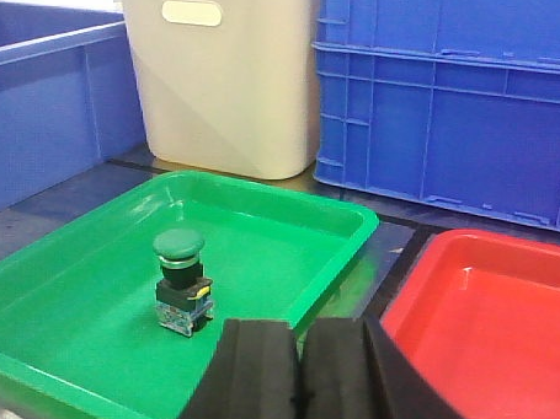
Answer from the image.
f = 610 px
With 12 o'clock as straight ahead, which is closer to the direction of the green button at pixel (175, 245) for a viewer at the camera looking where it looks: 9 o'clock or 3 o'clock?
9 o'clock

If this photo were printed mirror-reversed across a two-page spread, which page would the green button at pixel (175, 245) be on, left or right?
right

